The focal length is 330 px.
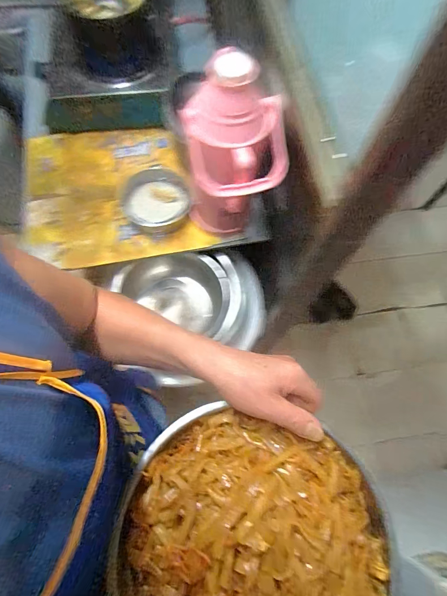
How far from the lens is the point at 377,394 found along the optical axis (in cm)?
154.9

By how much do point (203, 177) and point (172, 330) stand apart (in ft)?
1.052

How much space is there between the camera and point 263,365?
0.335 m

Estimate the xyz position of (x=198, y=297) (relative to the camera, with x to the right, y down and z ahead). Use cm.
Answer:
(-6.8, -0.1, 90.6)

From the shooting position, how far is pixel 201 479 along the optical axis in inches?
12.29

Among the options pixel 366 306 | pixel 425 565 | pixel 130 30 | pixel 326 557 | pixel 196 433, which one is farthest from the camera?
pixel 366 306

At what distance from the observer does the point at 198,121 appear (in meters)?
0.545

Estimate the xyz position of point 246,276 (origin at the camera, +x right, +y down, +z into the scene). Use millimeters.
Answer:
(70, -67, 1006)

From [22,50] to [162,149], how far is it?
66.5 centimetres

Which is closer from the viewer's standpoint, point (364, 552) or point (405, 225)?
point (364, 552)

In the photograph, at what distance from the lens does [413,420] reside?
1.476m

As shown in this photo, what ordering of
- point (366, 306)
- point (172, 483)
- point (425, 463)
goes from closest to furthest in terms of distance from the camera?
point (172, 483), point (425, 463), point (366, 306)

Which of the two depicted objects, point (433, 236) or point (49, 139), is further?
point (433, 236)

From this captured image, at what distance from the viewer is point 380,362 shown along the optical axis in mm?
1609

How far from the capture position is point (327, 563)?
10.94 inches

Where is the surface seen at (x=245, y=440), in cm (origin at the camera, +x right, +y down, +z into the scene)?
(2.3, 15.0, 34.5)

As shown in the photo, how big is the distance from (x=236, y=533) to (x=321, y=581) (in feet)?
0.265

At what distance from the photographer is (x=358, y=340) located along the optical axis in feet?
5.412

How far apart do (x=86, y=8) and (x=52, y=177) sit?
382mm

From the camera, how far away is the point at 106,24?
832mm

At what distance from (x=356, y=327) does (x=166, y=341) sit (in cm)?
149.0

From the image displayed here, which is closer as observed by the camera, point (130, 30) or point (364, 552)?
point (364, 552)

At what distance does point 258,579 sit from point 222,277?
2.002ft
